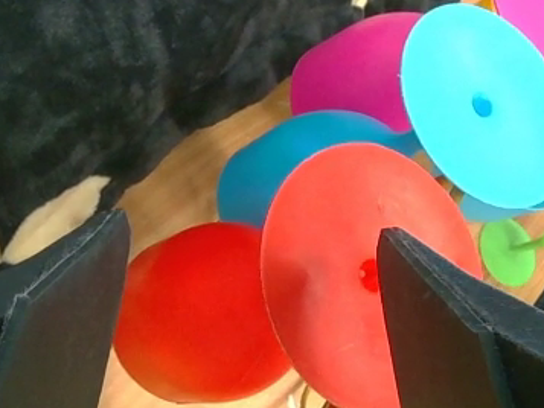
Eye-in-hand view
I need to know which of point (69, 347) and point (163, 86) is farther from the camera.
point (163, 86)
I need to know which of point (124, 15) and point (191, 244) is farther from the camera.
point (124, 15)
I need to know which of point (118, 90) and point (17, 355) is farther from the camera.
point (118, 90)
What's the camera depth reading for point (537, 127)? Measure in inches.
8.3 in
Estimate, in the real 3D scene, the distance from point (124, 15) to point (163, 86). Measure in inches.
2.2 in
